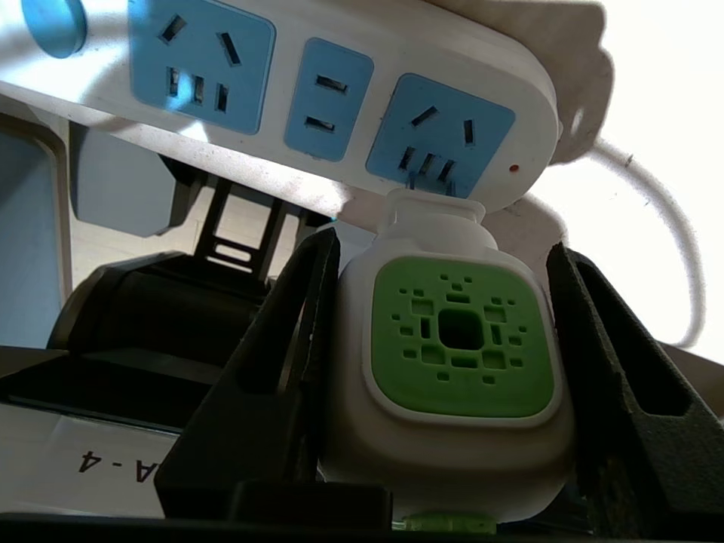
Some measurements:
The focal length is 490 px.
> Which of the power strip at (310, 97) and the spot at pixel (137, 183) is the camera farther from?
the spot at pixel (137, 183)
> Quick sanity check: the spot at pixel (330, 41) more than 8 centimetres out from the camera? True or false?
true
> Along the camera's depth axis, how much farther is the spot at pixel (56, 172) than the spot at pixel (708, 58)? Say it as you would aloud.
one hundred centimetres
